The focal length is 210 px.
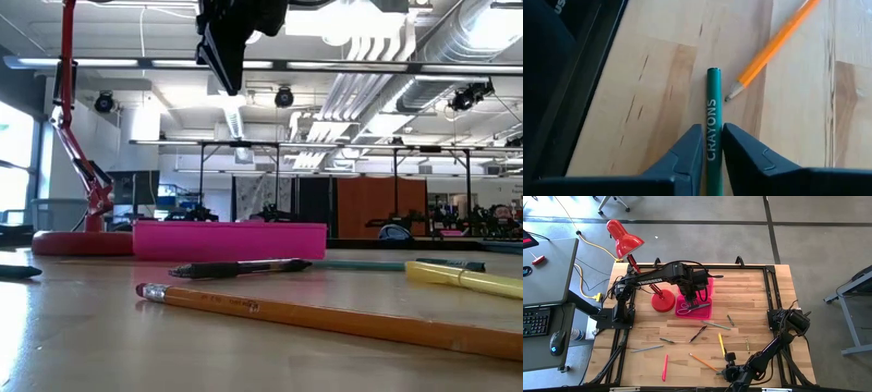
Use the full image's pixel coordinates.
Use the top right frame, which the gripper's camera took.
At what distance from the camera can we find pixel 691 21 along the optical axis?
107 mm

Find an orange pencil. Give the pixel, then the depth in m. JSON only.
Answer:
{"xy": [780, 35], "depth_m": 0.106}

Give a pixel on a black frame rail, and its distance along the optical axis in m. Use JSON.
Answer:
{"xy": [594, 77], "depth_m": 0.096}

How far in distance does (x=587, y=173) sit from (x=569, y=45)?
61 millimetres

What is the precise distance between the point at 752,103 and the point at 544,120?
9.6cm

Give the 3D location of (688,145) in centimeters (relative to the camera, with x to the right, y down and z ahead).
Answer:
(-0.3, 1.8, 7.8)

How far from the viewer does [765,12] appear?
113 mm

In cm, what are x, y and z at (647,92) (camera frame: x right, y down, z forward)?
(-2.3, -0.3, 9.5)

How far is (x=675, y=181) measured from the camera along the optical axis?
37 millimetres

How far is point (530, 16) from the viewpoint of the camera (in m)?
0.10

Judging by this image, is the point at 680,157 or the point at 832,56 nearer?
the point at 680,157

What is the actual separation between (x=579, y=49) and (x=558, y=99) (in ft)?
0.09

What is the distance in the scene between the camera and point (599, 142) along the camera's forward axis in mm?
88

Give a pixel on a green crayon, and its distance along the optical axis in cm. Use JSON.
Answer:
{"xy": [713, 109], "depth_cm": 8.9}

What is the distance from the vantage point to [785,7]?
4.53 inches

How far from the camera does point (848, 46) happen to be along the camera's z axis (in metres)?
0.11

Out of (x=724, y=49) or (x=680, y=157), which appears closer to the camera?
(x=680, y=157)

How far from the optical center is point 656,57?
100 millimetres
